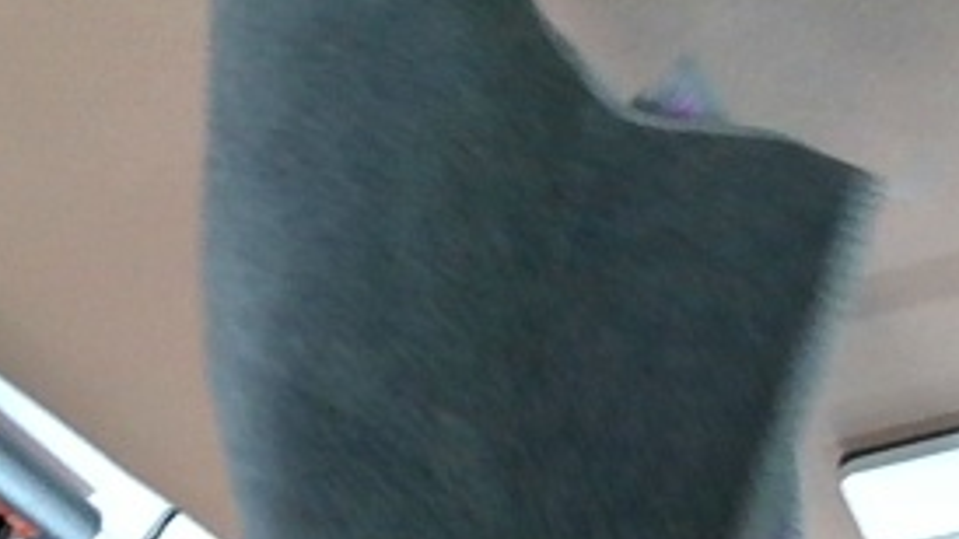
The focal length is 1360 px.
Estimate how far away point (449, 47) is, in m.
0.216
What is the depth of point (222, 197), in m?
0.209
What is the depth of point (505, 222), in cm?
20.4
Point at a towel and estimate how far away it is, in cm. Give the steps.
Position in the image: (481, 397)
Edges: (208, 325), (827, 322)
Apparent span = √((827 − 208)² + (325 − 322)²) = 619 px
Real span ≈ 9.1 cm
Depth = focal length × real span / apparent span = 1360 × 9.1 / 619 = 20.0 cm
